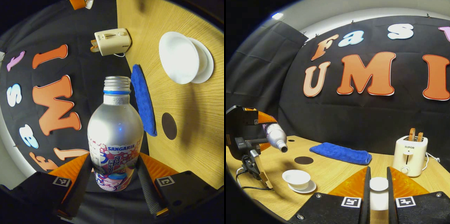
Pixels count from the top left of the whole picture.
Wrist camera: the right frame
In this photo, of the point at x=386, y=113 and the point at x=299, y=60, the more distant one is the point at x=299, y=60.
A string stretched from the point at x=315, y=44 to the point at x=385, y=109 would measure 1061mm.
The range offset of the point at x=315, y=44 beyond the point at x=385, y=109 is 440mm.
